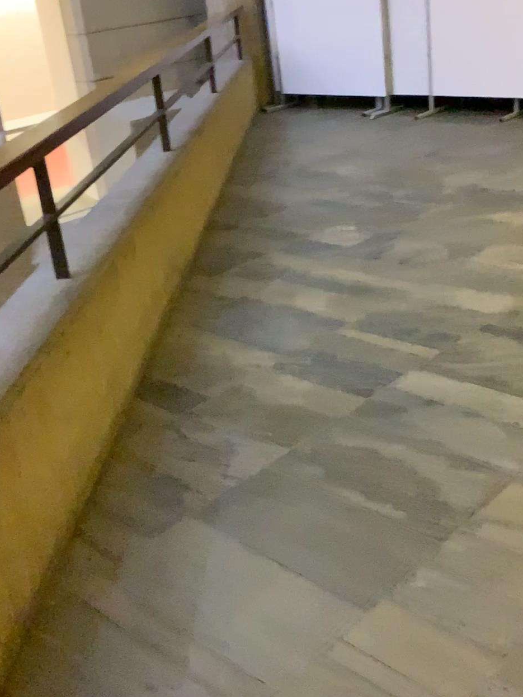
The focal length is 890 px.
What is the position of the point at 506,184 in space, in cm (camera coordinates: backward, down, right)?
(-485, -90, 135)

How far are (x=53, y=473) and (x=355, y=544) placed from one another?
78 cm

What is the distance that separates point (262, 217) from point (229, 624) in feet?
10.0

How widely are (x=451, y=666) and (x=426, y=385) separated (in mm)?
1195

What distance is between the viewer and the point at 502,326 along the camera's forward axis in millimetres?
3197

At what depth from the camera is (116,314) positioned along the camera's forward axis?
3008mm

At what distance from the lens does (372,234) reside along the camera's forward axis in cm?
434

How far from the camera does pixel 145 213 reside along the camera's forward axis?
12.0 ft

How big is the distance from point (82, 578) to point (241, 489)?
0.49 metres

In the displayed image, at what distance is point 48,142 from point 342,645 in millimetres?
1605

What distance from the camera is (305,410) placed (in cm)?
282

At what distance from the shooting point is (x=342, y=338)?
10.7ft

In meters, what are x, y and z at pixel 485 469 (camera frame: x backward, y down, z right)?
(-2.40, 0.32, 0.60)

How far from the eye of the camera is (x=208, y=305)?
3752 millimetres

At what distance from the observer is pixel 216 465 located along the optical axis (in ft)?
8.49

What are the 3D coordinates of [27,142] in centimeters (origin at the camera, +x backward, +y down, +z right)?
(-241, -56, -63)

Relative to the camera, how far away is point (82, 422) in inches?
100
